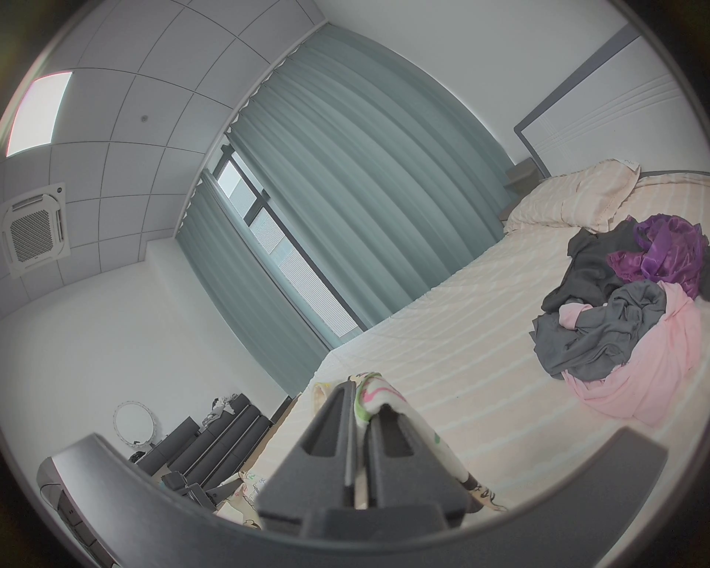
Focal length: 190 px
the spot at column 389, row 145 depth from viewpoint (m): 1.20
the spot at column 286, row 348 observed depth (m): 2.06
the spot at column 307, row 272 z-depth (m): 1.81
the spot at column 194, row 327 depth from viewpoint (m): 1.92
the spot at column 286, row 348 to the spot at column 198, row 229 straight line (m): 1.90
farther from viewpoint the spot at column 255, row 403 vs the spot at column 503, row 369: spot at column 255, row 403
the spot at column 198, row 229 z-depth (m): 1.99
Distance (the spot at column 255, row 403, the spot at column 389, row 145) (m): 2.97
